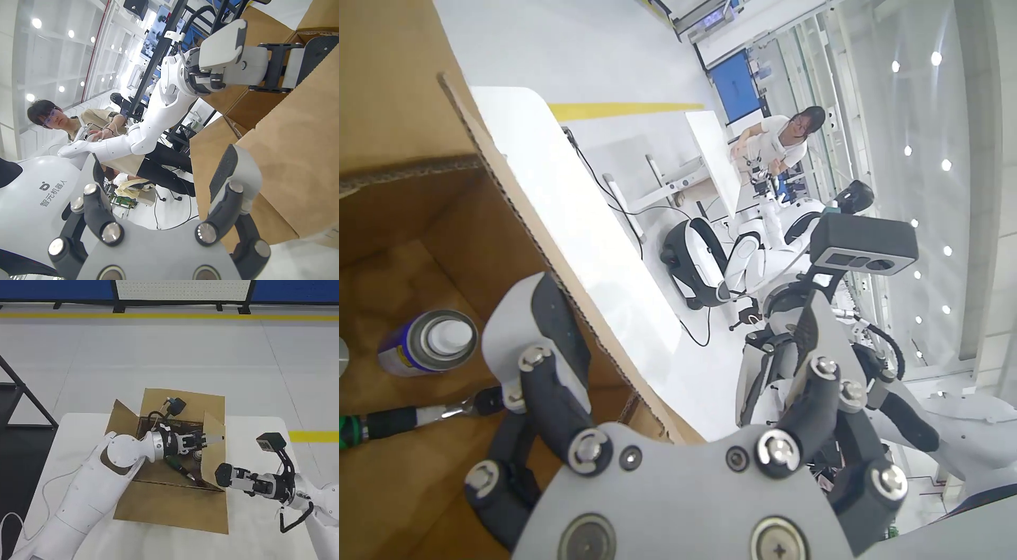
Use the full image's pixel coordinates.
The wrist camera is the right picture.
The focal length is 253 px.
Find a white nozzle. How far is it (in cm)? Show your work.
Position in the image: (450, 336)
Endpoints: (449, 320), (449, 355)
Apparent size = 355 - 320 = 35 px
Physical size ≈ 2.3 cm
Distance from the camera = focal length * physical size / apparent size = 253 * 2.3 / 35 = 16.6 cm
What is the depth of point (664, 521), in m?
0.050
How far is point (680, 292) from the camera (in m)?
2.050
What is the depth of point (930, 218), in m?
5.422
